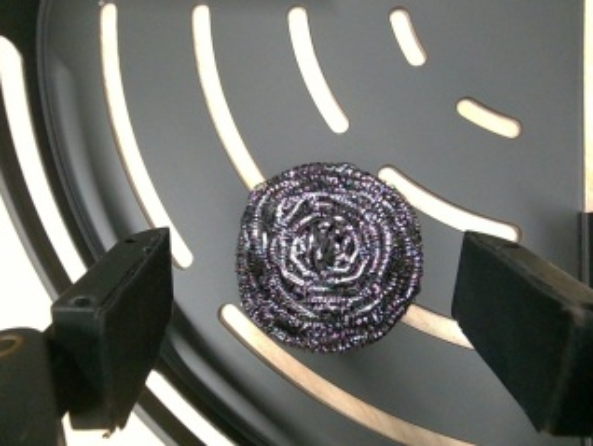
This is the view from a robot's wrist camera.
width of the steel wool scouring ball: 5.4 cm.
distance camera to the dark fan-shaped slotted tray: 15.5 cm.
